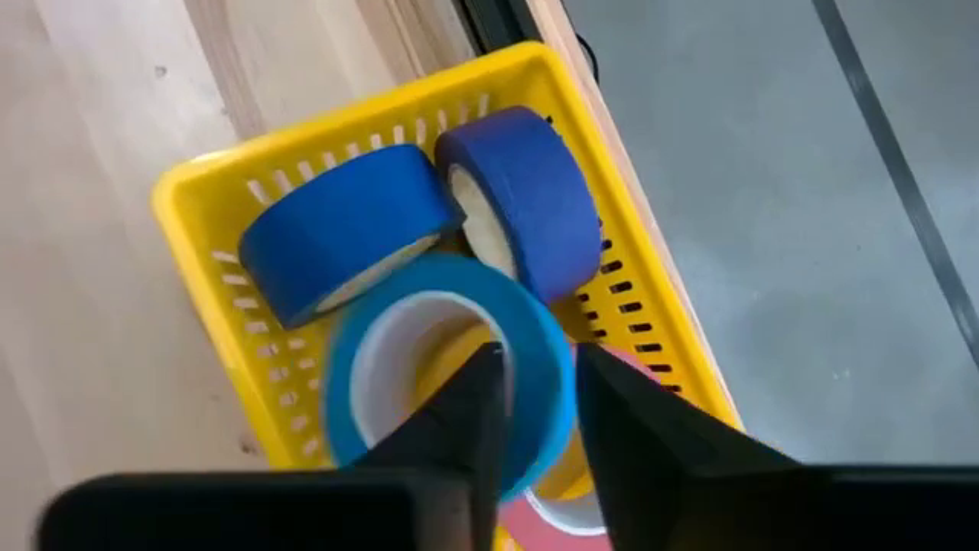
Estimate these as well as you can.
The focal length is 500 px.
which direction should the gripper slide sideways so it gets closer to the yellow basket seen at [211, 196]? left
In this photo, with respect to the blue tape roll seen at [358, 221], does the yellow basket seen at [211, 196] appear left or right? left
